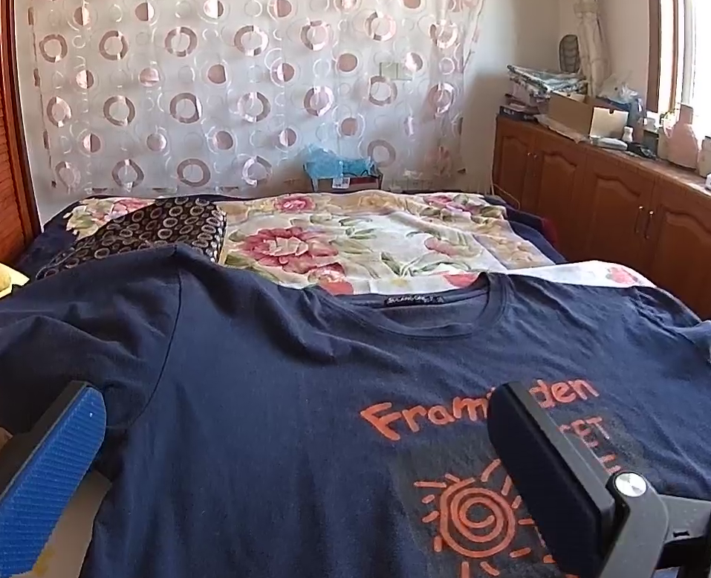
| the surface at [576, 502] range from camera | 71 millimetres |
| the surface at [128, 526] range from camera | 194 millimetres |
| the surface at [249, 549] range from camera | 216 millimetres |
